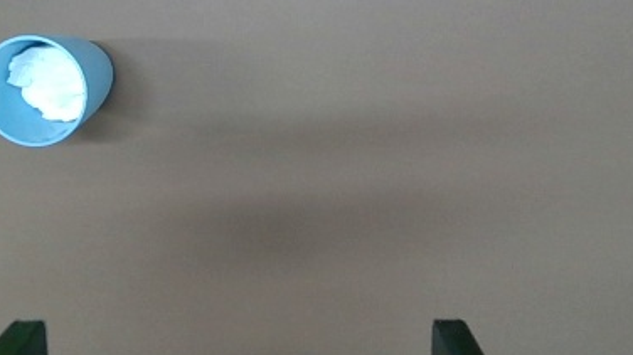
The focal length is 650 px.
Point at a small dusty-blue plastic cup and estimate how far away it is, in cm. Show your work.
Location: (14, 118)
Edge pixels: (44, 36), (44, 145)
Size in pixels = 145 - 36 = 109 px
True size ≈ 8.5 cm
Distance from the camera = focal length × true size / size in pixels = 650 × 8.5 / 109 = 50.7 cm
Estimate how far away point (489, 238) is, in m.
0.57
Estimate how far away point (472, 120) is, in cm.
55.7
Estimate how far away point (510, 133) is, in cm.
55.7
